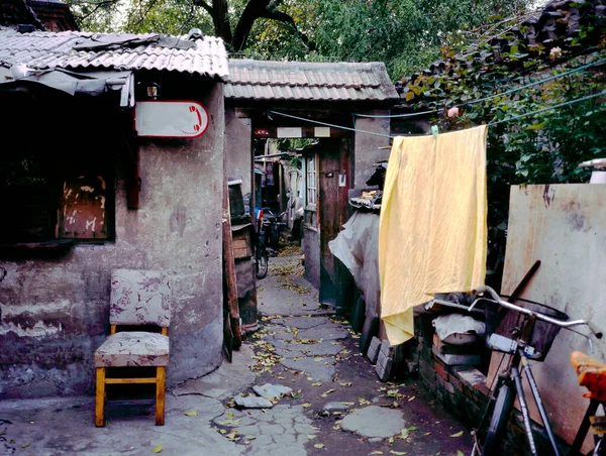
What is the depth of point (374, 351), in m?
7.46
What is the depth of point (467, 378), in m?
5.21
